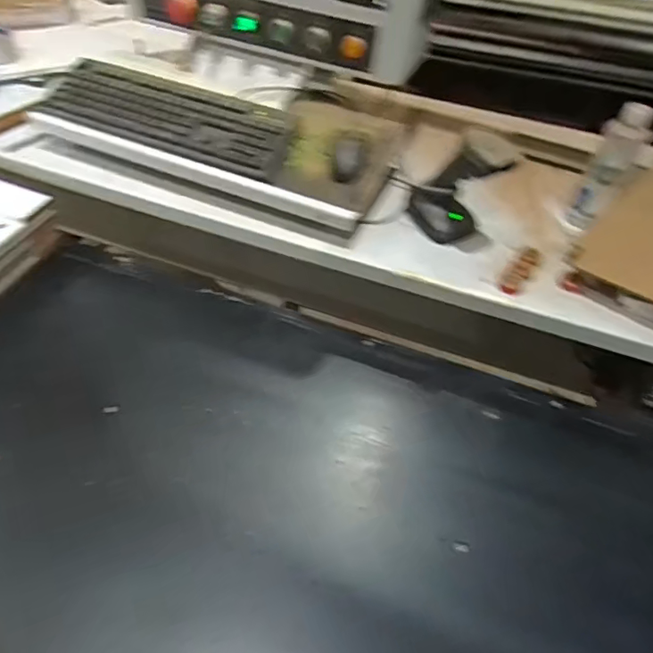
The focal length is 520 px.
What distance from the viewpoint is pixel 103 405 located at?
73.7 cm

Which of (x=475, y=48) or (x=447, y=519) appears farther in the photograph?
(x=475, y=48)

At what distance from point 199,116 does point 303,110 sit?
0.18 meters

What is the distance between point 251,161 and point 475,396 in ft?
1.64

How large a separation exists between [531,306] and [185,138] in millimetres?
604

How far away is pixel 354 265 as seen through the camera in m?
0.80

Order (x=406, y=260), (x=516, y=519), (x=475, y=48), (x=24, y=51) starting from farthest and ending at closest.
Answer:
(x=475, y=48) → (x=24, y=51) → (x=406, y=260) → (x=516, y=519)

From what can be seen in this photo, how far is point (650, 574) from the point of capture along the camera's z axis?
0.65 m

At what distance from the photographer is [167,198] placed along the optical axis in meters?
0.86

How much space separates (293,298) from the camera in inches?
50.47

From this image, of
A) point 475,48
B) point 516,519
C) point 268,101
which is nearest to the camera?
point 516,519

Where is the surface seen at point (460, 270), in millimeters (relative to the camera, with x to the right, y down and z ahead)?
(198, -82, 796)

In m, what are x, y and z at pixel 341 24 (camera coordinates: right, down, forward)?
(0.021, -0.481, 0.852)

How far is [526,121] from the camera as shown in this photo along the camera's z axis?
97.4cm

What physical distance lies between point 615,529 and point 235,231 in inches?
27.15

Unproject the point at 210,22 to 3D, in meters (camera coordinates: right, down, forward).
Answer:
(-0.201, -0.521, 0.904)

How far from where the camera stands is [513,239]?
3.017ft

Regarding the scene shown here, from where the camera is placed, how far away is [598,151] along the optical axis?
88.5 centimetres

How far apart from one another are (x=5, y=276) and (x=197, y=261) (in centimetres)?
51.0

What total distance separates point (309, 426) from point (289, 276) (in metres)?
0.58

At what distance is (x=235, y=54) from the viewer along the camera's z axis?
0.94 metres

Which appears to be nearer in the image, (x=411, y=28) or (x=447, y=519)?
(x=447, y=519)

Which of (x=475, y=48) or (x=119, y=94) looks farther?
(x=475, y=48)
